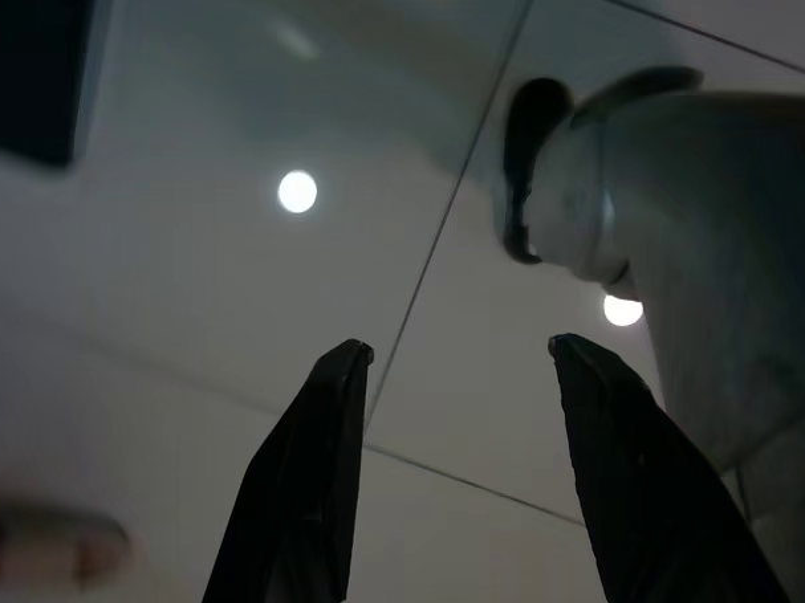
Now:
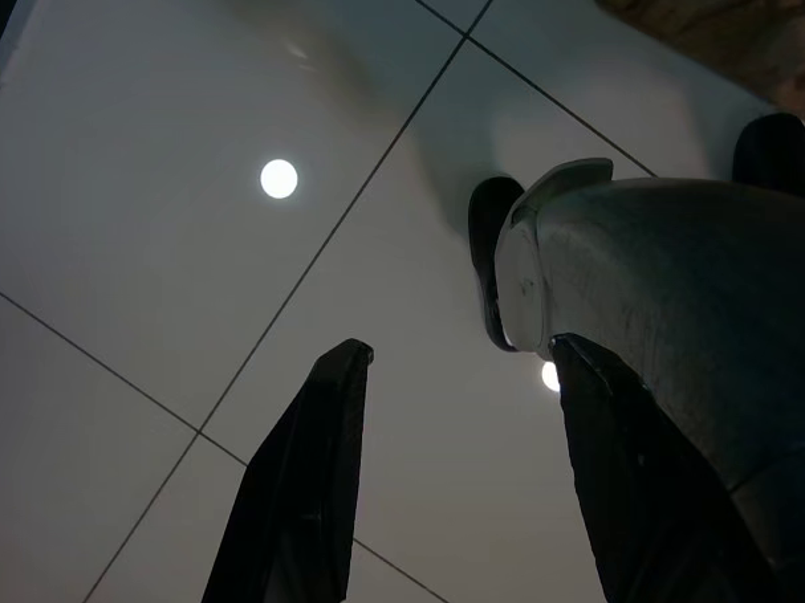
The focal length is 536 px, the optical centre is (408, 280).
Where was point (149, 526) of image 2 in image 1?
hidden
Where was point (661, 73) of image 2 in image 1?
out of view
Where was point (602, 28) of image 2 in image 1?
out of view
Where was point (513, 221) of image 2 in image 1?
moved
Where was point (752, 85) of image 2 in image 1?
out of view
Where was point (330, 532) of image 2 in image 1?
on the gripper
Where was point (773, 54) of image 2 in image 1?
out of view
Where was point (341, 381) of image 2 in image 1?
on the gripper
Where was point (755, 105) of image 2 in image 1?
out of view
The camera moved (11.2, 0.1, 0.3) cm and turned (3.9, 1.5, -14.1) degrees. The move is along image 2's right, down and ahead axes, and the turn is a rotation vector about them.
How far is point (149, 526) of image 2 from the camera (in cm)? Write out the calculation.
Match in image 1: hidden, so can't triangulate
Depth by eye: about 72.9 cm
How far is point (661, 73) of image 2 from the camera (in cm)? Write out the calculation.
Match in image 1: out of view, so can't triangulate
Depth by eye: about 55.5 cm
